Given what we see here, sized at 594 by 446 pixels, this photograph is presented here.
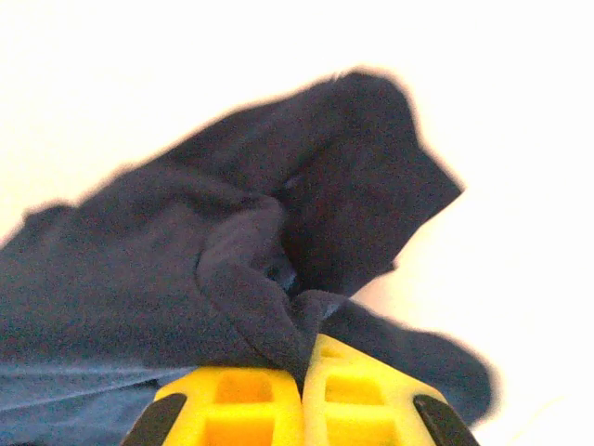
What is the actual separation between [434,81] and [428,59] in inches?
0.69

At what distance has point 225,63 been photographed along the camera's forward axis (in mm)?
293

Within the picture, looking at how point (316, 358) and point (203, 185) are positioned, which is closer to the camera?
point (316, 358)

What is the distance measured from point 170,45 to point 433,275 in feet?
0.910

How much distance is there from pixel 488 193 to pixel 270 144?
0.525 ft

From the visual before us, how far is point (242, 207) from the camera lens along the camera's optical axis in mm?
229

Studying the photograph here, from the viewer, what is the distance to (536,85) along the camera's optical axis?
0.861ft

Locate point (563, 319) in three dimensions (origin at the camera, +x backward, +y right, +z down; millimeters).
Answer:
(-247, 184, 66)

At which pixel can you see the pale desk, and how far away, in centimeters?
[139,84], 30.1 centimeters

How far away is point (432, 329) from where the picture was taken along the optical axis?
0.257m

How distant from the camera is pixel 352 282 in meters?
0.244

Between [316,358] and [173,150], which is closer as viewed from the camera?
[316,358]

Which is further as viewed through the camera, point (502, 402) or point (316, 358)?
point (502, 402)

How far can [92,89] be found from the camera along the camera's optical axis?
30.6cm

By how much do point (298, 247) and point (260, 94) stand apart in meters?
0.128

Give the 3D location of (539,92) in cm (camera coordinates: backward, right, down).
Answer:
(-26.2, 17.7, -9.5)

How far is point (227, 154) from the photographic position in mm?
258

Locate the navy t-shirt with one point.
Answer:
(232, 269)

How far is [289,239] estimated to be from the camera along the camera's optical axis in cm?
24.6
